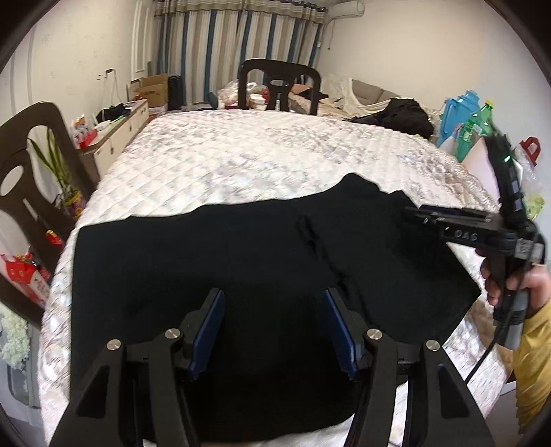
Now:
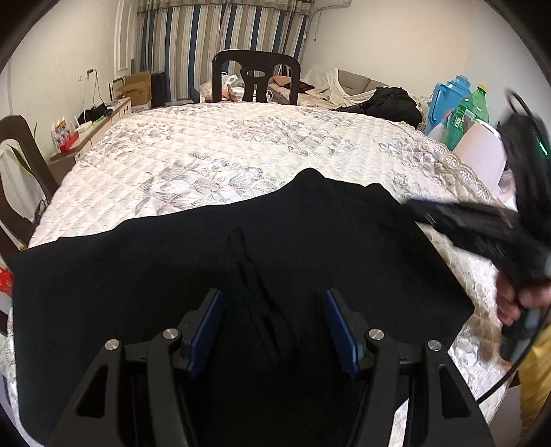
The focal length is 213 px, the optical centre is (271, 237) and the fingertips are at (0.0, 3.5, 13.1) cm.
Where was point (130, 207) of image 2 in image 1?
[195, 196]
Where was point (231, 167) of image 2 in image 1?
[281, 169]
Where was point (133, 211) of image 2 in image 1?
[200, 199]
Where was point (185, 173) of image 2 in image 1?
[242, 171]
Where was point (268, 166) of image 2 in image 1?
[311, 171]
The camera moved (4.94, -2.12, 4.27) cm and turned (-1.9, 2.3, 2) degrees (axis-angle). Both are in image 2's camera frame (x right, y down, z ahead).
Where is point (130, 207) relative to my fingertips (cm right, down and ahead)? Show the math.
Same point in image 1: (195, 196)
Lens distortion: too large to triangulate
Depth ≈ 18.9 cm
Right of the camera ≈ -15.1 cm
Down from the camera ≈ -3.2 cm
From the fingertips = (right, down, depth) − fingertips = (-15.1, -3.2, 18.9) − (0.0, 3.5, 13.1) = (-15.1, -6.7, 5.8) cm
Would the fingertips close on that exact spot? no
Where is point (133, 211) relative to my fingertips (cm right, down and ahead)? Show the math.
Same point in image 1: (200, 199)
Lens distortion: too large to triangulate
Depth ≈ 18.5 cm
Right of the camera ≈ -14.3 cm
Down from the camera ≈ -2.6 cm
From the fingertips = (right, down, depth) − fingertips = (-14.3, -2.6, 18.5) − (0.0, 3.5, 13.1) = (-14.3, -6.1, 5.4) cm
Would the fingertips close on that exact spot? no
